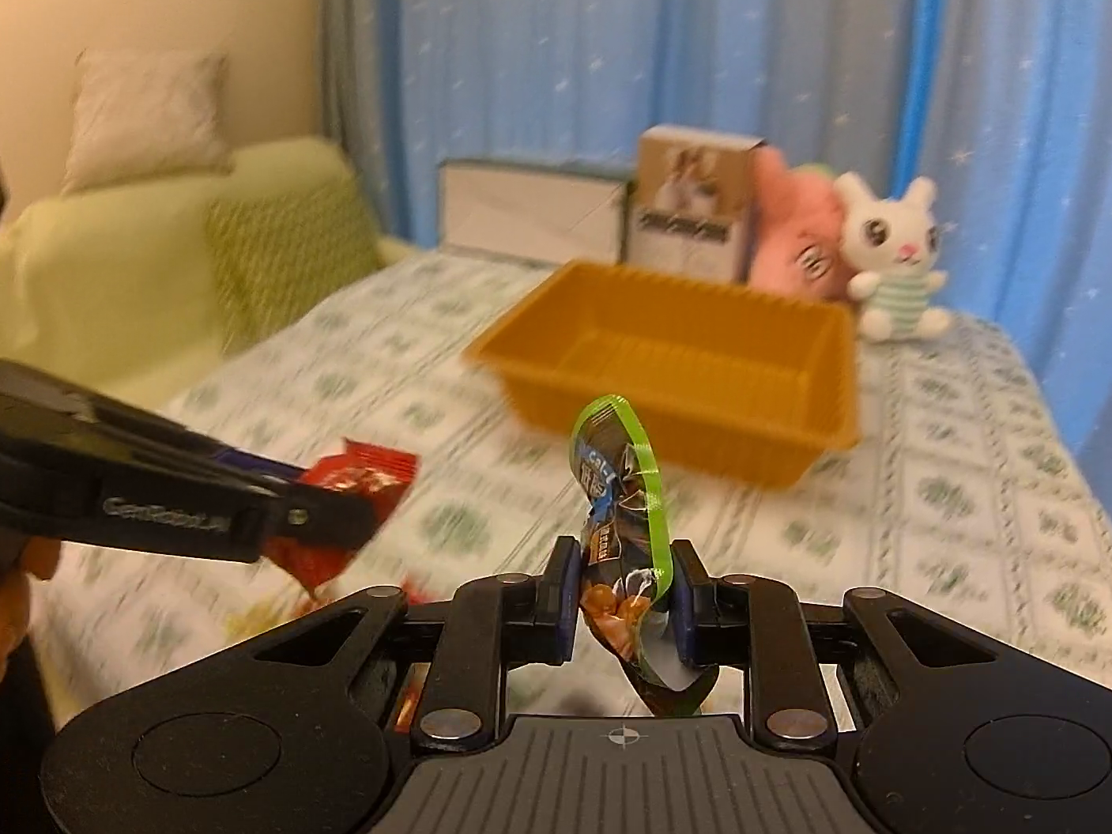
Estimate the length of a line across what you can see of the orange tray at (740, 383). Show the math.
Actual span ≈ 26.8 cm
Edge pixels: (479, 337), (857, 405)
Apparent span = √((857 − 479)² + (405 − 337)²) = 384 px
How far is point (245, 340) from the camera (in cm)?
114.9
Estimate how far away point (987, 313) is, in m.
0.73
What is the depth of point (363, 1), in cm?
115.1
